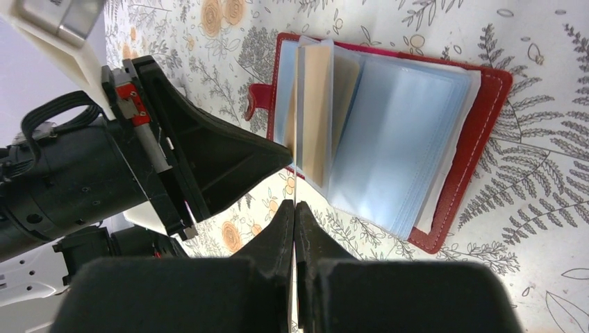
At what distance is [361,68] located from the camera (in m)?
0.17

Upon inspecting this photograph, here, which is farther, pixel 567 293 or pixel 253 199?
pixel 253 199

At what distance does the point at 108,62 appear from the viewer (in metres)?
0.57

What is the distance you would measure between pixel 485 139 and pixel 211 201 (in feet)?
0.54

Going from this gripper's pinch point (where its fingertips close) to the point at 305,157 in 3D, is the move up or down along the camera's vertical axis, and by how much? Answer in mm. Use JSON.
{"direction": "up", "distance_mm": 27}

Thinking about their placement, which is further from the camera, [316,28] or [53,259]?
[53,259]

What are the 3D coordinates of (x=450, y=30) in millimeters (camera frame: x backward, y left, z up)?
(-150, -77, 70)

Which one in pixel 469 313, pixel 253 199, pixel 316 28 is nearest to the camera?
pixel 469 313

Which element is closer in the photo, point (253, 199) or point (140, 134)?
point (140, 134)

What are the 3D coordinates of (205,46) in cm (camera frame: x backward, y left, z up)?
(-31.3, 9.6, 13.0)

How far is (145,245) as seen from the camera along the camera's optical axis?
50.2cm

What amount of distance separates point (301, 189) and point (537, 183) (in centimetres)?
15.6

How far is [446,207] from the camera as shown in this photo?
164mm

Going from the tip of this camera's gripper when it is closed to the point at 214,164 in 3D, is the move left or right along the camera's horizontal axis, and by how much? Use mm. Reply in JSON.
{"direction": "left", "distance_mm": 53}

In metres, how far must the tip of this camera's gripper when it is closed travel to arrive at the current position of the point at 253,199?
0.16

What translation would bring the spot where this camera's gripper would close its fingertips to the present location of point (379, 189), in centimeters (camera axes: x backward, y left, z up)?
(-3.4, -5.1, 0.6)

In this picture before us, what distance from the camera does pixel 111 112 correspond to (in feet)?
0.45

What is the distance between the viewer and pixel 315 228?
0.10m

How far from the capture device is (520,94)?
5.30 inches

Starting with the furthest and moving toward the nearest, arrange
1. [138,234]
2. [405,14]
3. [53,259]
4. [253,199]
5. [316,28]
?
[138,234], [53,259], [253,199], [316,28], [405,14]

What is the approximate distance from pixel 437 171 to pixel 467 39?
0.07 meters

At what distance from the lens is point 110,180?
0.519 ft

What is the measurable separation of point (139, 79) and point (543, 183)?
0.645 ft

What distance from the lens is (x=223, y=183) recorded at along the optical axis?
0.679 feet

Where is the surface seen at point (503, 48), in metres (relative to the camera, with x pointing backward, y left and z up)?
(-0.136, -0.094, 0.056)

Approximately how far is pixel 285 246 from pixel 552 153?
0.13 m
